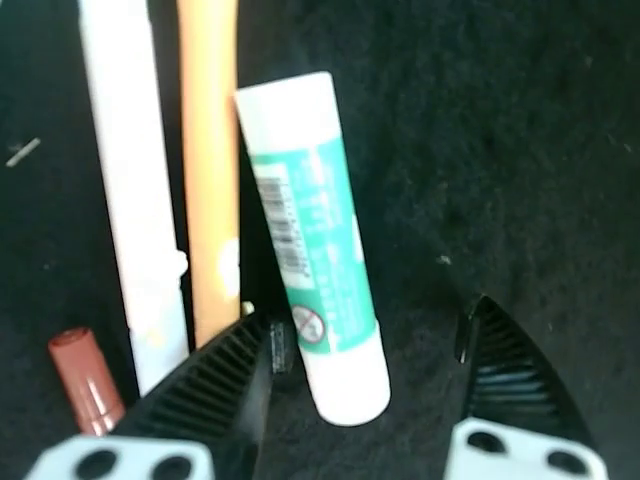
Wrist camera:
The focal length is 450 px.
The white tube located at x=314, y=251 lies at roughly 0.111 m from the camera.
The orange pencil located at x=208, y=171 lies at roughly 0.113 m from the camera.
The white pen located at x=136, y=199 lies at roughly 0.114 m from the camera.
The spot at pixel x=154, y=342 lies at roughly 0.124 m from the camera.
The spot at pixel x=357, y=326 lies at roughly 0.120 m from the camera.
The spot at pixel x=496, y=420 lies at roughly 0.083 m from the camera.
